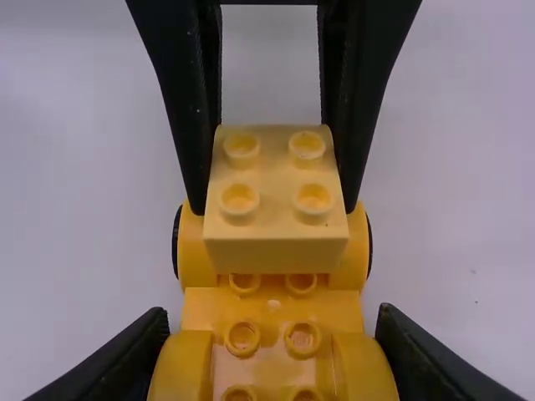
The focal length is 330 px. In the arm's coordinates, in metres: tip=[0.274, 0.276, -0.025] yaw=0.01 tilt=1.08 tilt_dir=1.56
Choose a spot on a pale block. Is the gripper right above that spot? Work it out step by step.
Pale block: at (276, 188)
Where the gripper would land: (270, 324)
Offset right in the picture ≈ 0.000 m
Offset up in the picture ≈ 0.020 m
Picture right, in the arm's axes = (cos(yaw), sin(yaw)) = (cos(0.01), sin(0.01)) = (1.000, 0.010)
Picture up, in the arm's axes = (-sin(yaw), cos(yaw)) = (-0.010, 1.000)
Move = offset right × picture right + offset up × picture up = 0.000 × (1.000, 0.010) + 0.020 × (-0.010, 1.000) = (0.000, 0.020) m
Goal = tip + move = (0.274, 0.276) + (0.000, 0.020) = (0.274, 0.296) m
Distance to move = √(0.000² + 0.020²) = 0.02000 m
Lined up (within 0.02 m)? 0.02000 ≥ 0.02, so no
